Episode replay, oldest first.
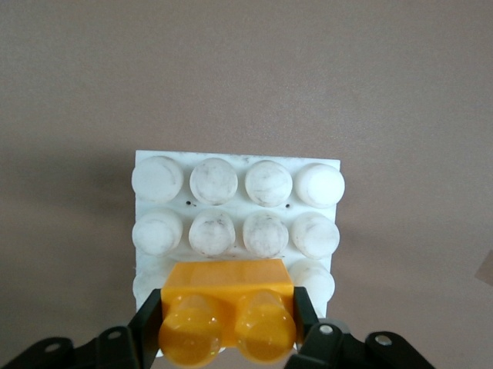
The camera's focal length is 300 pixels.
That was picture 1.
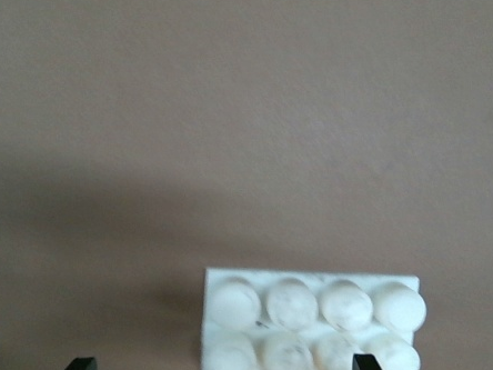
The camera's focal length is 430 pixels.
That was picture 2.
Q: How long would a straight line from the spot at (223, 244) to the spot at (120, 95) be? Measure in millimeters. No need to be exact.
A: Approximately 101 millimetres.
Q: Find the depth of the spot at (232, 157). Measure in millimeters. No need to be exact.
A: Approximately 246 millimetres.
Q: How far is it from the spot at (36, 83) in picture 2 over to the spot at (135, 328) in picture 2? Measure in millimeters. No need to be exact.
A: Approximately 146 millimetres.
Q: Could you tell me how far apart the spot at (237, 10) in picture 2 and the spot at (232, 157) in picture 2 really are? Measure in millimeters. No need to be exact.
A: Approximately 81 millimetres.
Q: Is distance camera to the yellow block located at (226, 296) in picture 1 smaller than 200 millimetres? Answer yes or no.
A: Yes.
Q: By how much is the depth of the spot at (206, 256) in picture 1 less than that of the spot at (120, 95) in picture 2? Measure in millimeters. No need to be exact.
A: 61 millimetres.
